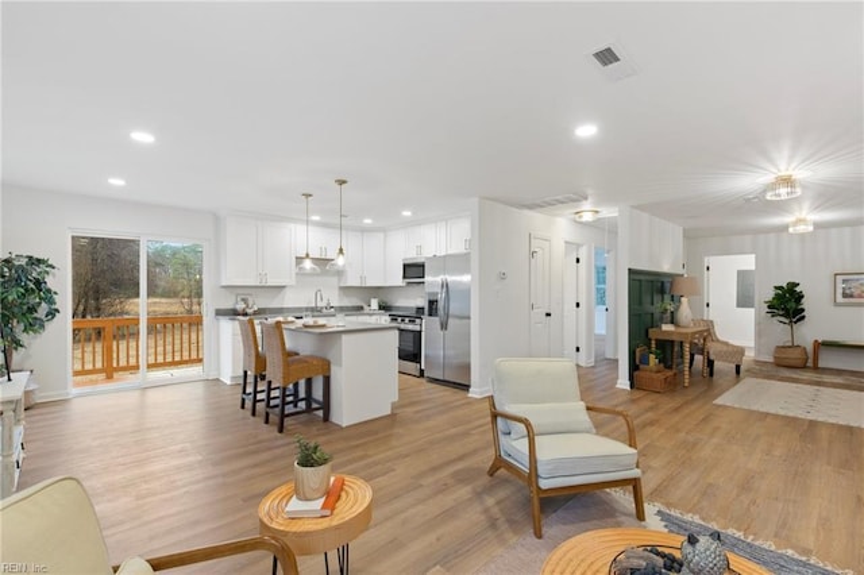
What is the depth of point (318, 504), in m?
1.639
